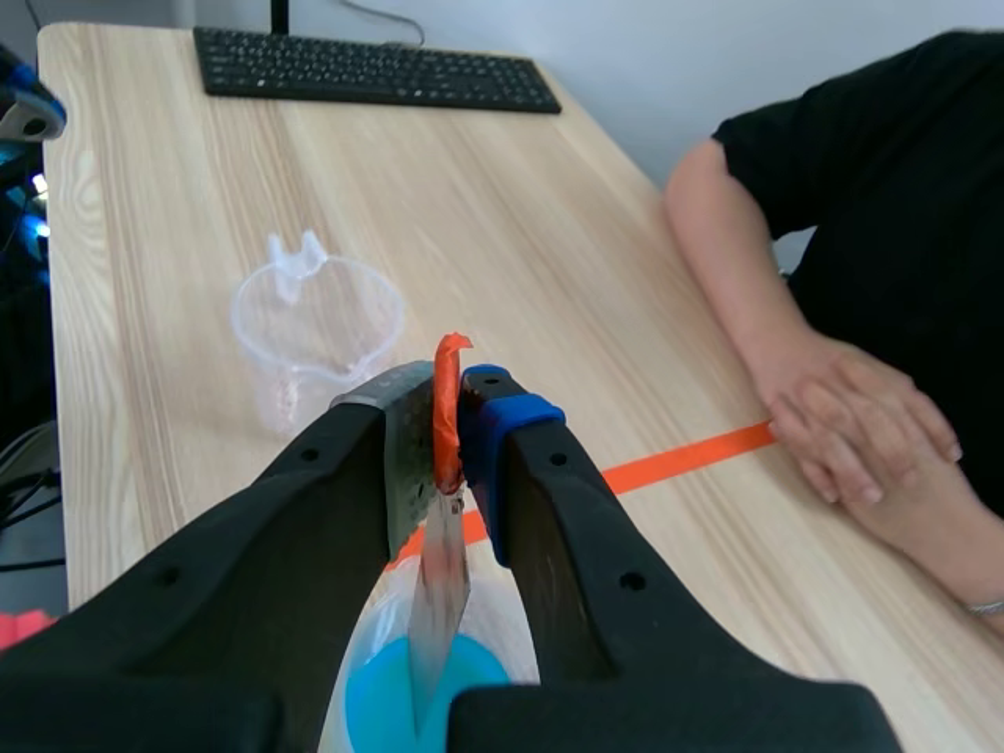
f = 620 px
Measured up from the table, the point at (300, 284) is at 6.9cm.
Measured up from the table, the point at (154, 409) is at 0.0cm.
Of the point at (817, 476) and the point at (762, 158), the point at (817, 476) is lower.
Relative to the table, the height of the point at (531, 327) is 0.0cm.
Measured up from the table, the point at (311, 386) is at 7.3cm.
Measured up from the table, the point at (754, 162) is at 10.1cm.
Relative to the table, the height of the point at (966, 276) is 13.6cm.
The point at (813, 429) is 4.5cm above the table.
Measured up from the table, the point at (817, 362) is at 6.0cm.
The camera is 34.0cm above the table.
